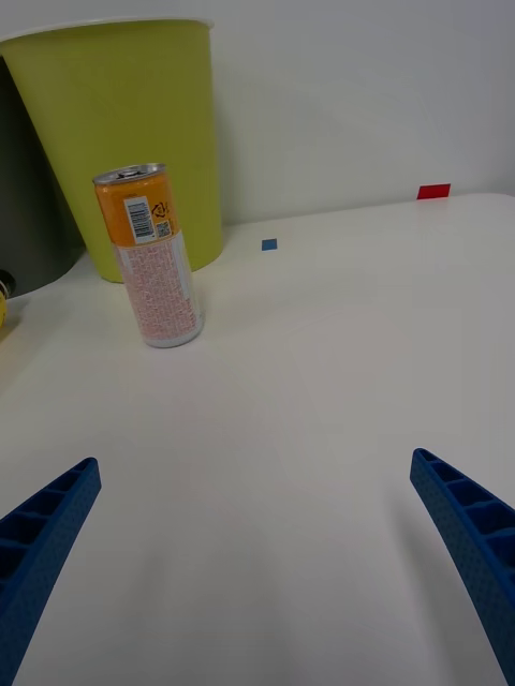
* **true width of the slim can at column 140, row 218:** 0.048 metres.
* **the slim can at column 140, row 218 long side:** 0.137 metres.
